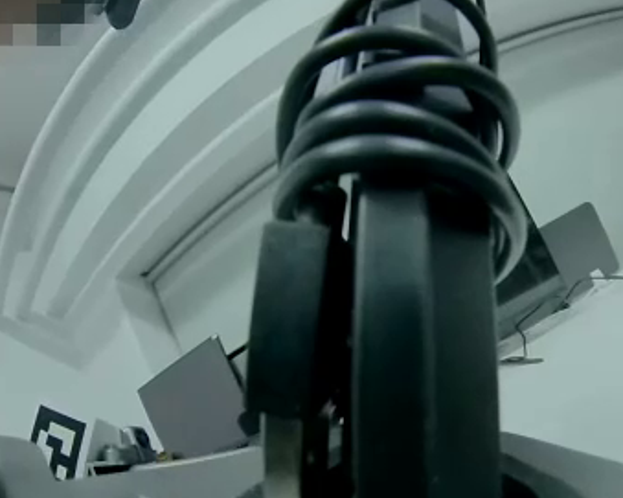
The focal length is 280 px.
From where this photo was taken, how far away is point (269, 197) (m)? Tell me briefly. About 1.31 metres.
distance camera point (208, 245)
[m] Tell me briefly. It's about 1.44 metres away.
Does point (192, 147) sit beyond the 0.56 metres mark from the camera? (yes/no) yes
Less than 0.42 metres from the camera: is that where point (565, 204) is? (yes/no) no
Depth check: which is nearer the camera, point (541, 243) or point (274, 50)? Tell me briefly. Point (541, 243), I think.
